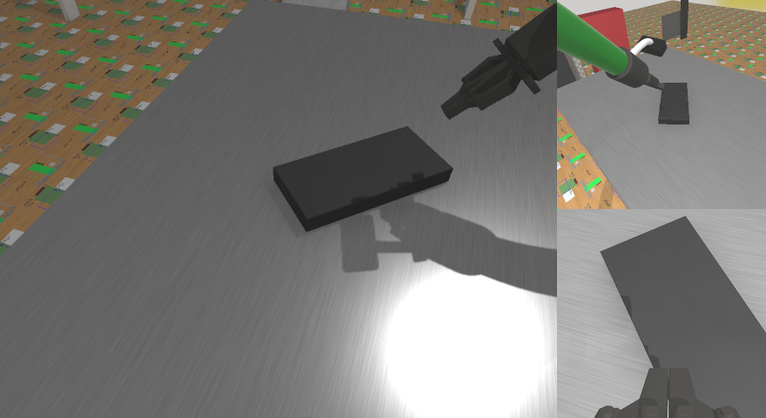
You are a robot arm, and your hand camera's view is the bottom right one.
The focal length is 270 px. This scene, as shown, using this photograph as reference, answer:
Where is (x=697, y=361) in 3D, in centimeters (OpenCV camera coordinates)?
(2.9, 3.9, 21.7)

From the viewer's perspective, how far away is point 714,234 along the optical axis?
11.75 inches

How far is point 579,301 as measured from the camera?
279 mm

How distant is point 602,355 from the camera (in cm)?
25.2

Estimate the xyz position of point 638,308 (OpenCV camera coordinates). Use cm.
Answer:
(-2.1, -0.4, 24.2)

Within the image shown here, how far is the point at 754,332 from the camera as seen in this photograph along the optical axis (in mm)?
223

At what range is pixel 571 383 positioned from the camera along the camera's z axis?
0.800 ft

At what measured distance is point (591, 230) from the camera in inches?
12.48

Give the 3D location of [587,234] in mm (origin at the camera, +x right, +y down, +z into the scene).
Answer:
(-86, -92, 315)

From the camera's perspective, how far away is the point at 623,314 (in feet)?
0.878

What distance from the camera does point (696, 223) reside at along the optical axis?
30.7 cm

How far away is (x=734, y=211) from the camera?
31.0 cm

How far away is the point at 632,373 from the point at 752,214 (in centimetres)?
22.1
